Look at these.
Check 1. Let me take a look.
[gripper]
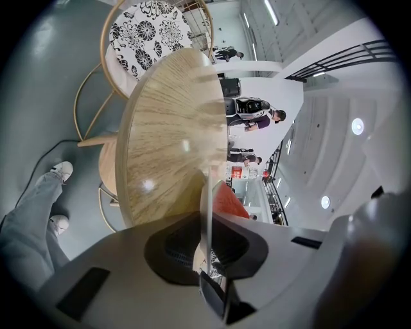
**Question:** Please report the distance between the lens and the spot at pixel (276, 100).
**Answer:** 249.8 cm.

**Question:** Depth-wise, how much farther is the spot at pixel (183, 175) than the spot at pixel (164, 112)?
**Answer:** 3.3 cm.

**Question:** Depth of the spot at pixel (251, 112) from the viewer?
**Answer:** 107.0 cm.

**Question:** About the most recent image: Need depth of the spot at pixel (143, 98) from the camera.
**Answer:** 4.5 cm.

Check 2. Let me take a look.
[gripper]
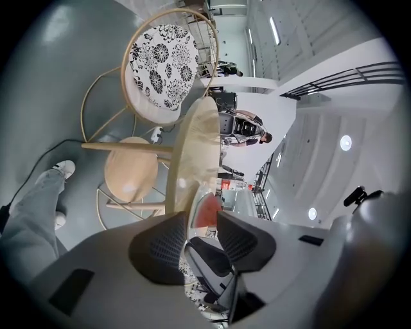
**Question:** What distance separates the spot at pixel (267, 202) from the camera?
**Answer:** 552.0 cm.

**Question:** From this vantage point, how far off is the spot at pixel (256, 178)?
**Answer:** 563.3 cm.

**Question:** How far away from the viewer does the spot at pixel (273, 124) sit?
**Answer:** 302.6 cm.

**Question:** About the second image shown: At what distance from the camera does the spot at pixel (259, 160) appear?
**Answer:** 371.1 cm.

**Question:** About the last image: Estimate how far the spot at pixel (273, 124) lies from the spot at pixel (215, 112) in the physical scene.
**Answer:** 390.6 cm.

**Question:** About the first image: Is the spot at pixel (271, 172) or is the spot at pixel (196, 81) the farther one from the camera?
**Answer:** The spot at pixel (271, 172).

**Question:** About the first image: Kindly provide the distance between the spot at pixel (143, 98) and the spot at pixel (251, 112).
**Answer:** 136.0 cm.

